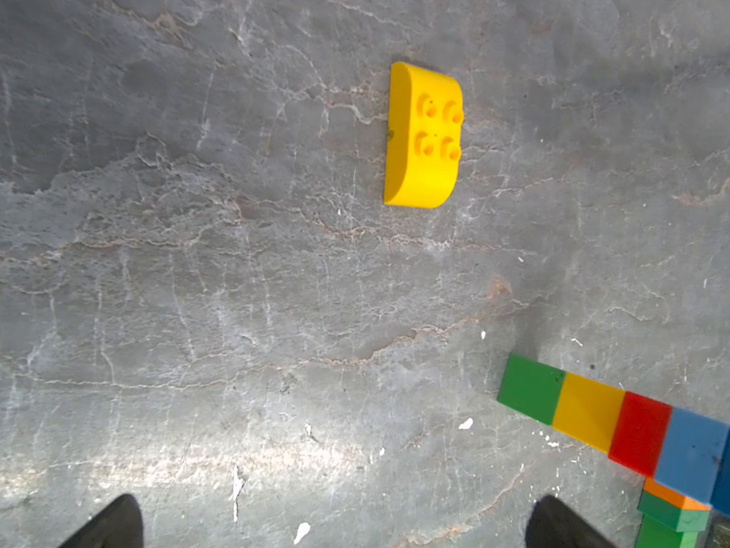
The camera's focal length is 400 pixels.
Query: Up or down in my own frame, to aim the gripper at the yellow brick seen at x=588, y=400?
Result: In the end effector's frame, pointing straight at the yellow brick seen at x=588, y=400 requires the gripper to move down.
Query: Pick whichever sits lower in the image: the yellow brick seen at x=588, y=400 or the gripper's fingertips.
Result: In the image, the gripper's fingertips appear lower than the yellow brick seen at x=588, y=400.
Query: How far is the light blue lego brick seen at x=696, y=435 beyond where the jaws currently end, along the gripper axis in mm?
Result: 62 millimetres from the fingertips.
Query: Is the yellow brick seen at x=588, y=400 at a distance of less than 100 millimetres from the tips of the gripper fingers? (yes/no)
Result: No.
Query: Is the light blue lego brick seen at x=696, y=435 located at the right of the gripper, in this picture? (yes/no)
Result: Yes.
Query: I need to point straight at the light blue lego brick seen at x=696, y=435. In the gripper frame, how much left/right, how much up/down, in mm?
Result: It's 152 millimetres to the right and 43 millimetres down.
